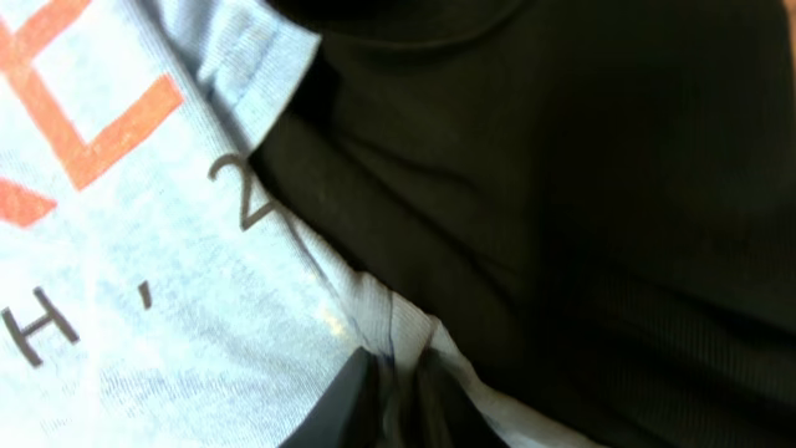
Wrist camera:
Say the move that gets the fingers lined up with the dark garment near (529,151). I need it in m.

Right by 0.030 m / up by 0.048 m

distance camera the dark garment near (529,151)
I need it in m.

Approximately 0.089 m

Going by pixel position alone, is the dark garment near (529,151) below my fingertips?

No

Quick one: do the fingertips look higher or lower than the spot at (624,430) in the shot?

Higher

